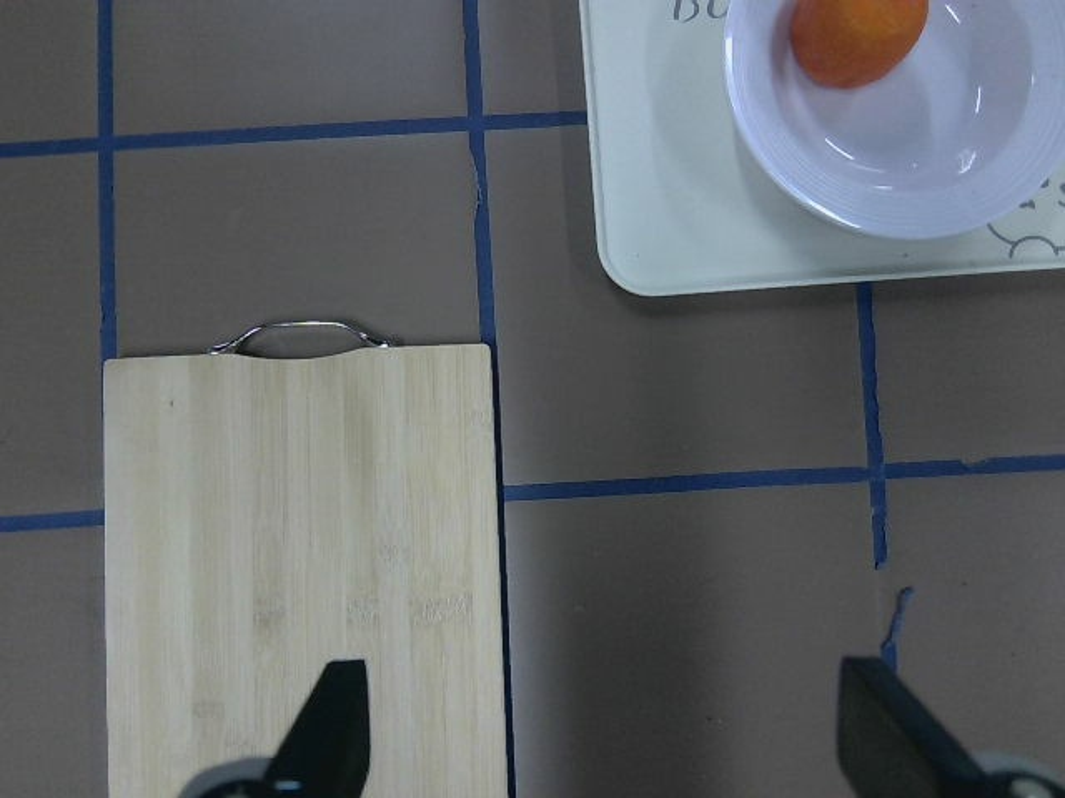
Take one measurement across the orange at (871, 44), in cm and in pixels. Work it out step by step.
Real size ≈ 7.0 cm
Edges: (791, 44), (916, 44)
Apparent size = 916 − 791 = 125 px
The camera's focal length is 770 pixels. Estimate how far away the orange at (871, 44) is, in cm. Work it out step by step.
Distance from the camera = focal length × real size / apparent size = 770 × 7.0 / 125 = 43.1 cm
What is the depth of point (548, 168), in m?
0.495
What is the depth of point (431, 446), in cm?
47.5
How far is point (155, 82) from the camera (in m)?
0.498
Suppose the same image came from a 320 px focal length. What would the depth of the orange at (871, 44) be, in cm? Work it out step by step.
Distance from the camera = focal length × real size / apparent size = 320 × 7.0 / 125 = 17.9 cm
